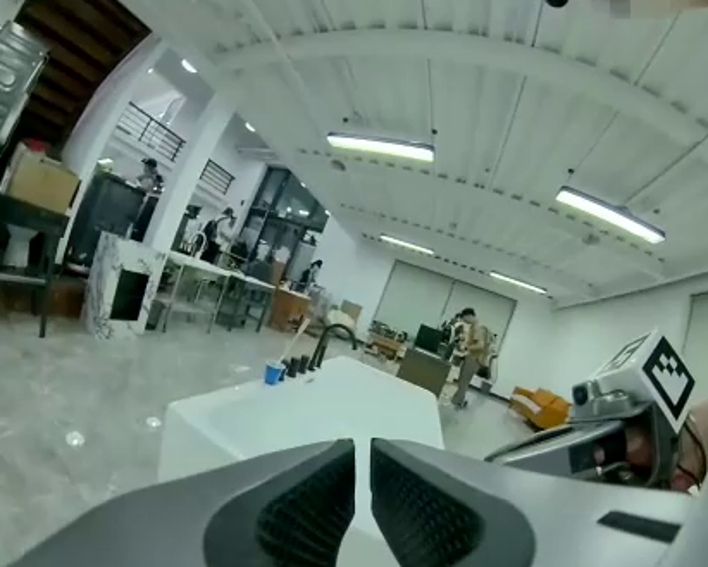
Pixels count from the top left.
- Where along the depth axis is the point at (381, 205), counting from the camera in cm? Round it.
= 484
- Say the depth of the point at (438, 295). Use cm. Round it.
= 512
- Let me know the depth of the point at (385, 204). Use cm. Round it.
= 469
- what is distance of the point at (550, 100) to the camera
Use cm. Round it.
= 147
